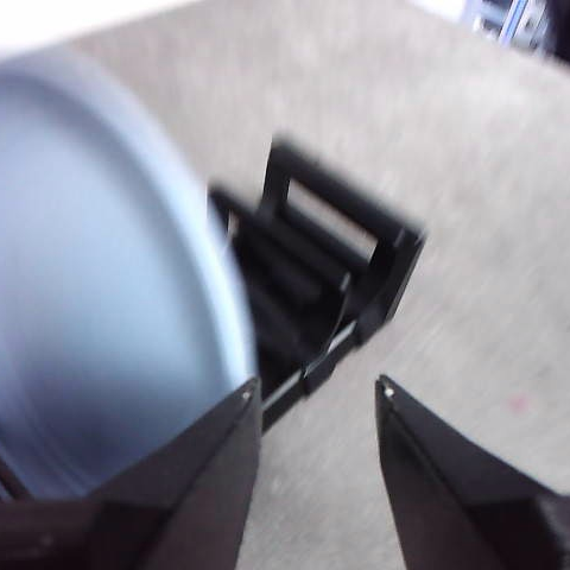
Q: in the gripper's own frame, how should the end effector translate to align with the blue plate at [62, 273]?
Correction is 0.102 meters to the left and 0.001 meters up.
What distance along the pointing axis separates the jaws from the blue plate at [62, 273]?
That'd be 0.096 meters.
